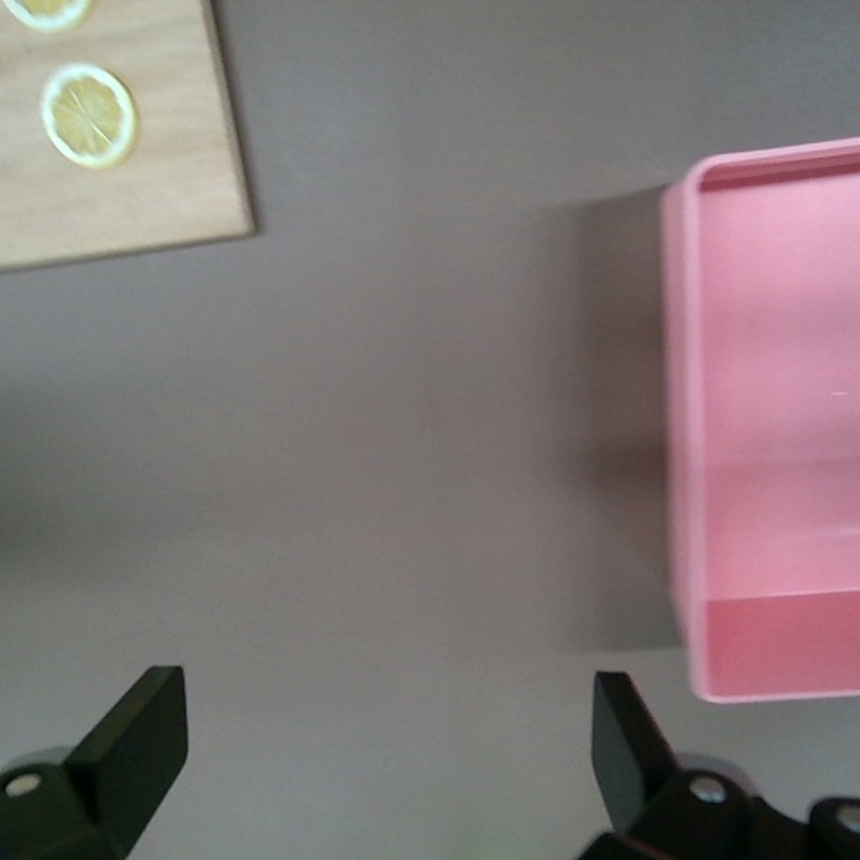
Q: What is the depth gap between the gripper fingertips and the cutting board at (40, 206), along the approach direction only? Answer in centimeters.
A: about 31.5 centimeters
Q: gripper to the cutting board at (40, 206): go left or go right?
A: left
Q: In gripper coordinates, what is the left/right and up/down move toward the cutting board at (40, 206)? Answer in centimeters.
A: 25.2 centimeters left / 17.4 centimeters up
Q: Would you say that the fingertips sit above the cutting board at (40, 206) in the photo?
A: no
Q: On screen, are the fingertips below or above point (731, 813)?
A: above
